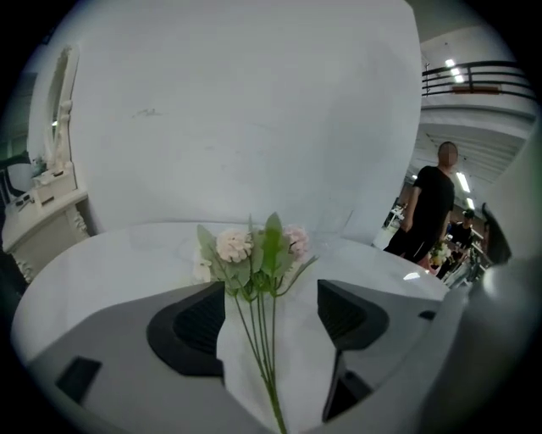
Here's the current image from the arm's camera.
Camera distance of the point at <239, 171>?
28.8 cm
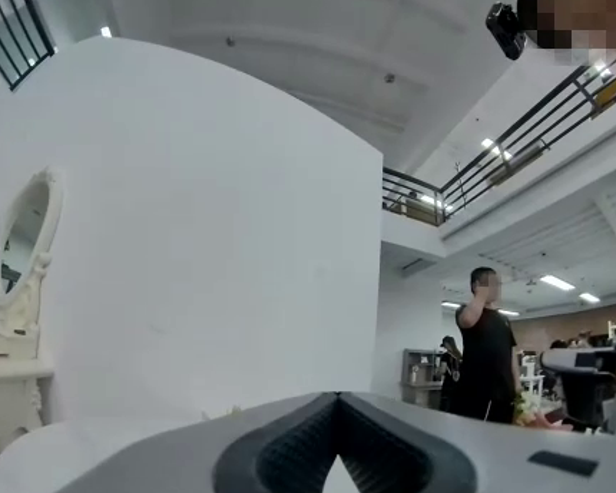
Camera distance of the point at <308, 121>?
110.5 cm
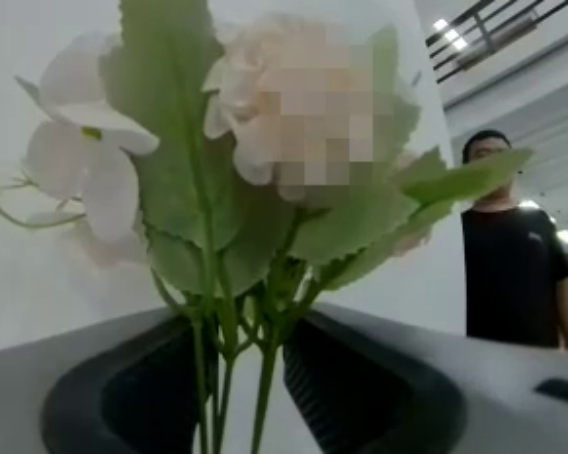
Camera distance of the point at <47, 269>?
11.4 cm
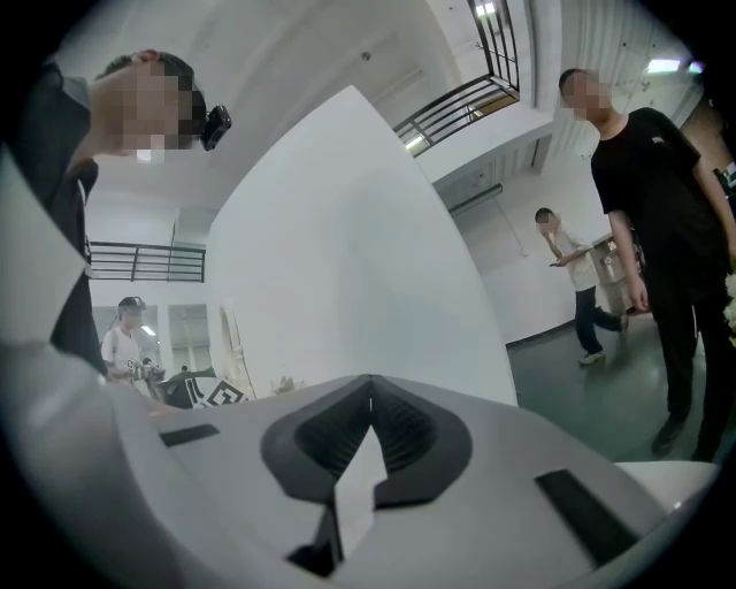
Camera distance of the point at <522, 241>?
206.4 cm
